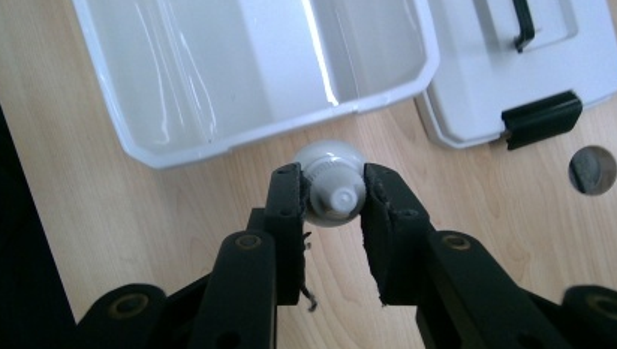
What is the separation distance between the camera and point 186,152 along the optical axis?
0.556 feet

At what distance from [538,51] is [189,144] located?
12.52 inches

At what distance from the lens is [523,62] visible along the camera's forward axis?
0.924 feet

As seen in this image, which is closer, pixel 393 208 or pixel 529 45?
pixel 393 208

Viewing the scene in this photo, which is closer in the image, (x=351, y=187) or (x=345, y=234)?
(x=351, y=187)

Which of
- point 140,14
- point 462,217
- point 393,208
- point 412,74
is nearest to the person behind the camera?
point 393,208

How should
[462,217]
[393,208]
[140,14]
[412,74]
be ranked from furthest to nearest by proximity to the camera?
[462,217], [140,14], [412,74], [393,208]

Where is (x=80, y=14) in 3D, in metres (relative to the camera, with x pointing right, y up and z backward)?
(-0.116, 0.082, -0.163)

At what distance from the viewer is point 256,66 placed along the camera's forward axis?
0.294 meters

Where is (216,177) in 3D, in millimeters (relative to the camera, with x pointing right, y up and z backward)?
(-84, -3, -297)

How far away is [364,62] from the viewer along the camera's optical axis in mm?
292

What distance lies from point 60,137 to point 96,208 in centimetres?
7.2

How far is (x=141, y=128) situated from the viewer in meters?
0.181

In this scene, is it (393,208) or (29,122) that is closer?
(393,208)

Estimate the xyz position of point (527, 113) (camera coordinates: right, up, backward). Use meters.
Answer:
(0.191, 0.053, -0.282)

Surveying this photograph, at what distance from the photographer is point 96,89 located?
0.945ft

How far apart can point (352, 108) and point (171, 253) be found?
0.223m

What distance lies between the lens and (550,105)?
11.10 inches

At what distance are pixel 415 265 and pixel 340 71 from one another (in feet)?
0.811

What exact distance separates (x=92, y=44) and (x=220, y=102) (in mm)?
133

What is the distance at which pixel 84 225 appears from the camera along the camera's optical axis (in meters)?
0.291

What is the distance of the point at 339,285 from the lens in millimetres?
307
